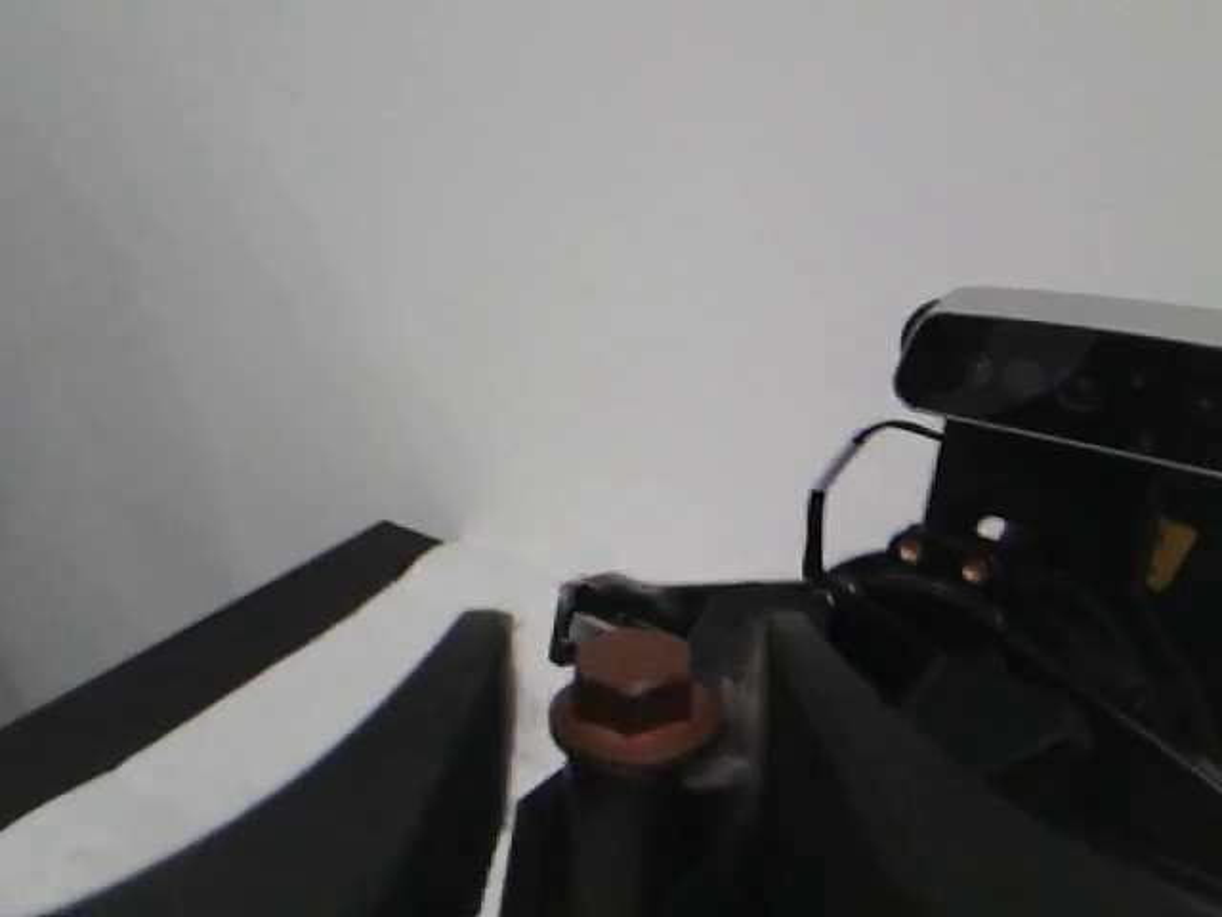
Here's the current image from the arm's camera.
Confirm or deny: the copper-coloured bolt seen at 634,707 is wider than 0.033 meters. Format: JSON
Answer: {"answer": false}
